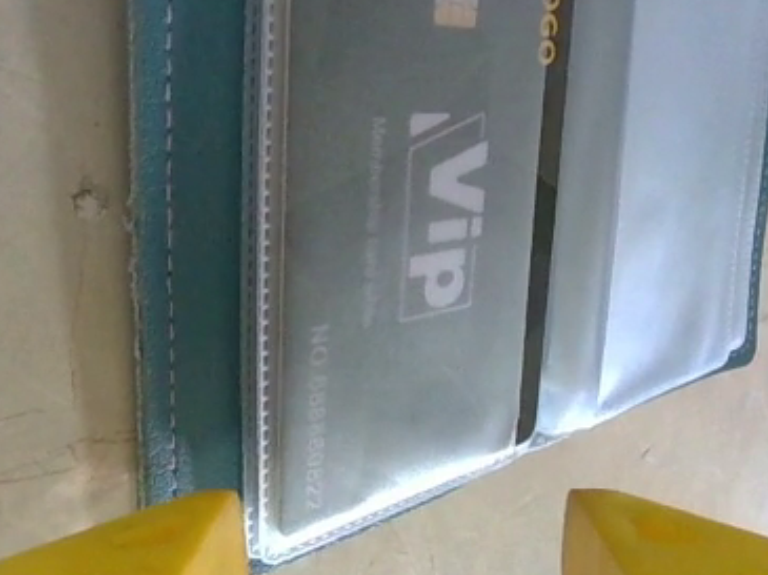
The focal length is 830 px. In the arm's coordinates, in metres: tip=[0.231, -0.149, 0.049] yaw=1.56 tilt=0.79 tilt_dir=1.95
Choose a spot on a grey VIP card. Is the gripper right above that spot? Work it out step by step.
Grey VIP card: at (430, 9)
Where the gripper would land: (276, 462)
Offset right in the image: about 0.023 m
Offset up in the image: about 0.059 m
Image right, in the arm's axes = (cos(yaw), sin(yaw)) = (cos(1.56), sin(1.56)) = (0.011, 1.000)
Image up, in the arm's axes = (-sin(yaw), cos(yaw)) = (-1.000, 0.011)
Move = offset right * image right + offset up * image up = 0.023 * (0.011, 1.000) + 0.059 * (-1.000, 0.011) = (-0.059, 0.024) m
Target = tip + move = (0.231, -0.149) + (-0.059, 0.024) = (0.172, -0.125) m
Length of the move = sqrt((-0.059)^2 + 0.024^2) = 0.064 m
Lined up (within 0.02 m)? 0.064 >= 0.02, so no
